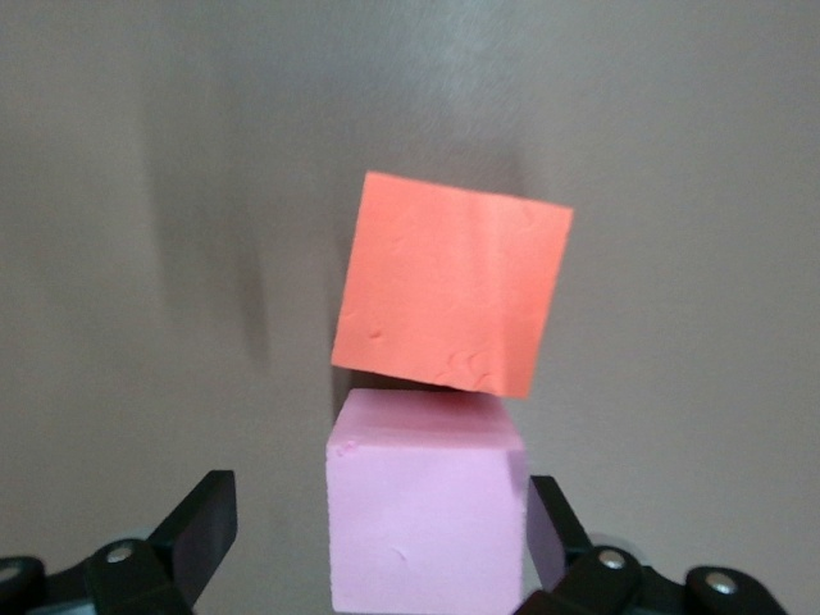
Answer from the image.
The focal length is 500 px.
(1) how far do my fingers have to go to hit the orange cube @ 451,288, each way
Answer in m.
Solution: 0.022 m to the right / 0.071 m up / 0.010 m back.
(2) distance from fingertips to the pink cube @ 424,511? Answer in m.
Solution: 0.016 m.
